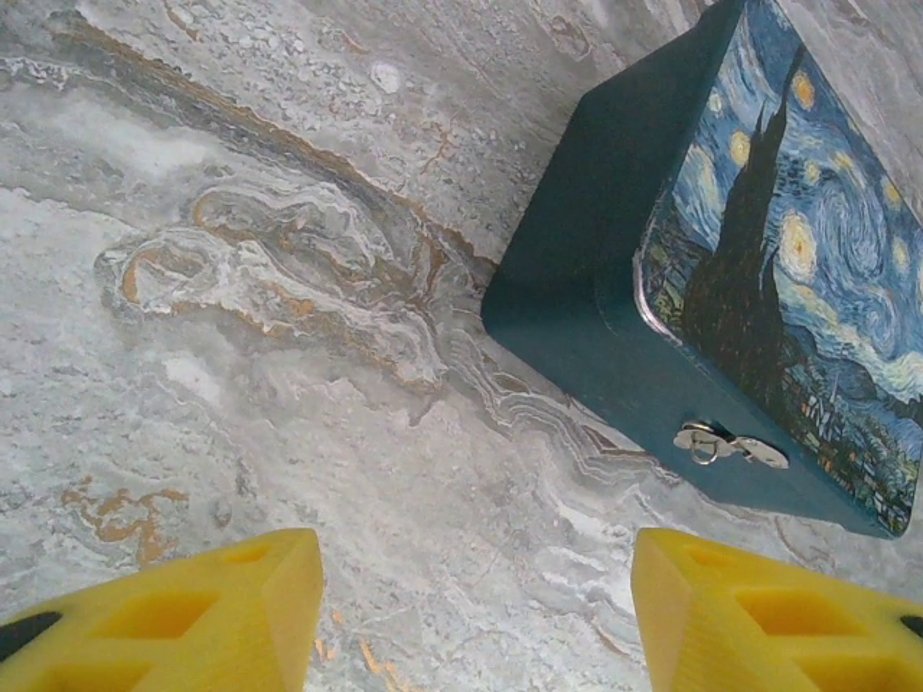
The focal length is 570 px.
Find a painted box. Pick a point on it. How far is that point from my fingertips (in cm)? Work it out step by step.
Where the fingertips would meet: pixel (476, 559), depth ≈ 9.3 cm
Painted box: pixel (713, 263), depth ≈ 15.8 cm
Ahead = object depth − fingertip depth = 15.8 − 9.3 = 6.5 cm
Right of the fingertips ≈ 6.7 cm
Down from the fingertips ≈ -5.8 cm
Total distance = √(ahead² + right² + down²) = √(6.5² + 6.7² + (-5.8)²) = 11.0 cm
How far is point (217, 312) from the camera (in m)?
0.157
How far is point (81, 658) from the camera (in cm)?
5.8
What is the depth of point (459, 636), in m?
0.192
